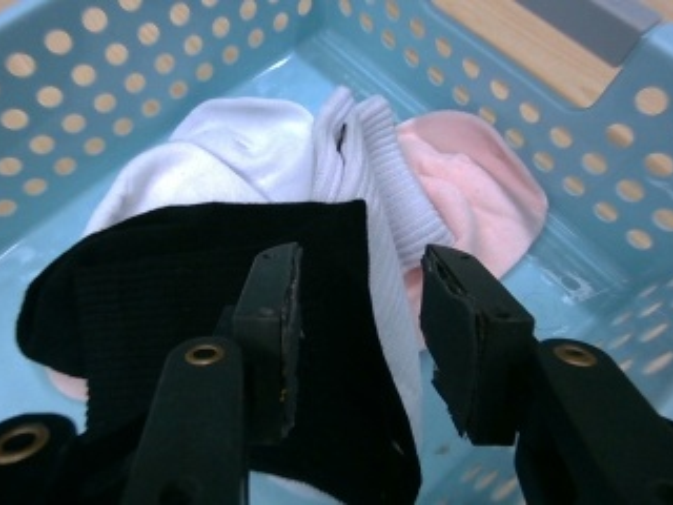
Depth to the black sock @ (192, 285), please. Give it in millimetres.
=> Depth: 162 millimetres.
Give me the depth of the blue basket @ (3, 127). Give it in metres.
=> Close to 0.164 metres.
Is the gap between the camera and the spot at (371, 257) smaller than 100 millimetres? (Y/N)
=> N.
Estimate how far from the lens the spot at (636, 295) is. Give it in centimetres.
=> It's roughly 17.3 centimetres from the lens.
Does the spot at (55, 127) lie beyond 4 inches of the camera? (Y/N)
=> Y.
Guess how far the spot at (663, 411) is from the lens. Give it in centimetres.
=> Depth: 9.4 centimetres.
